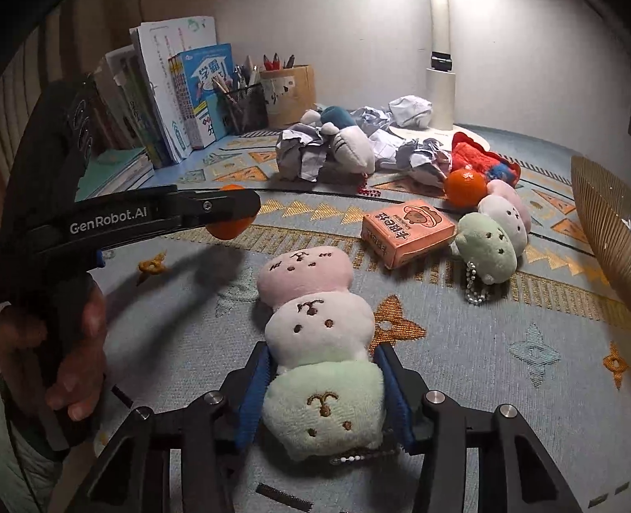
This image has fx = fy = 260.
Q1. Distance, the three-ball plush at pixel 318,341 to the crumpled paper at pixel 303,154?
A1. roughly 187 mm

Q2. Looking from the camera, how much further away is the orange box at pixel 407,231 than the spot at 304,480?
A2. roughly 78 mm

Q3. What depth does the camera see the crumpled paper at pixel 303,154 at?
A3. roughly 232 mm

